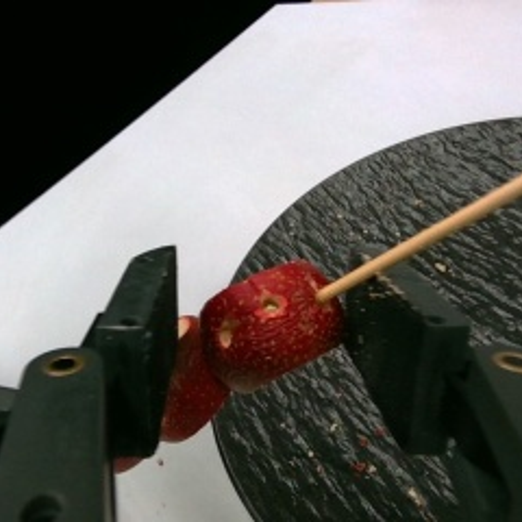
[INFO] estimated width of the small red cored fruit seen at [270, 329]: 2.5 centimeters
